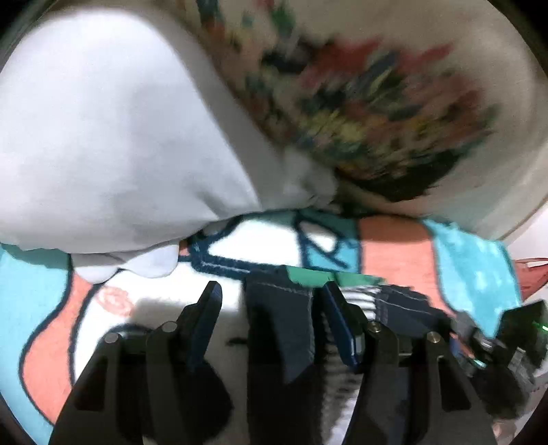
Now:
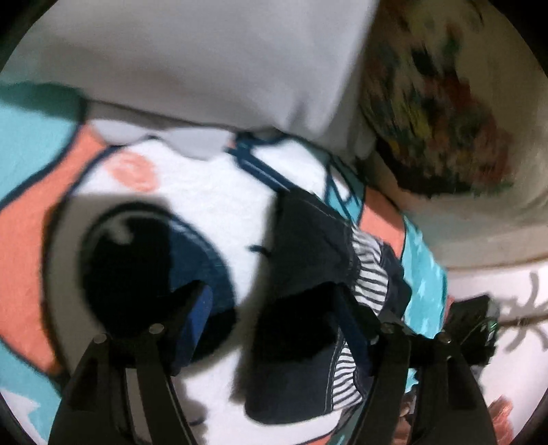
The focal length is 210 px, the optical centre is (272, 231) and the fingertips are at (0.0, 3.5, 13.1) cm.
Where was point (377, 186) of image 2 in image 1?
[375, 210]
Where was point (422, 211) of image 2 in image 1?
[437, 205]
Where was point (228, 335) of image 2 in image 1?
[227, 422]
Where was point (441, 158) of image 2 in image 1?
[395, 146]
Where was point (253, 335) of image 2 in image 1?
[246, 415]
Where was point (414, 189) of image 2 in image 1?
[403, 196]
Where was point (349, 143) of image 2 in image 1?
[310, 189]
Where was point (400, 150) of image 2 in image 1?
[355, 166]
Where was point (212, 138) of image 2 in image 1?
[159, 257]
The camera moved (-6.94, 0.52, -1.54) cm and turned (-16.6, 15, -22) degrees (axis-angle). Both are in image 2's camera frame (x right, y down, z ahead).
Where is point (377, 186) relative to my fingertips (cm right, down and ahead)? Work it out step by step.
In image 1: (375, 210)
Lens distortion: too large to triangulate
Estimated depth ≈ 25.3 cm
Right of the camera ≈ 14.2 cm
Down from the camera ≈ -6.1 cm
From the fingertips = (right, down, depth) − fingertips = (14.2, -6.1, 25.3) − (0.0, 3.5, 13.1) = (14.2, -9.6, 12.2) cm
Between the fingers? no
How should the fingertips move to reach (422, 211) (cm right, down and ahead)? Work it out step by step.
In image 1: (437, 205)
Lens distortion: too large to triangulate
Estimated depth ≈ 24.2 cm
Right of the camera ≈ 21.3 cm
Down from the camera ≈ -2.8 cm
From the fingertips = (right, down, depth) − fingertips = (21.3, -2.8, 24.2) − (0.0, 3.5, 13.1) = (21.3, -6.3, 11.1) cm
Between the fingers? no
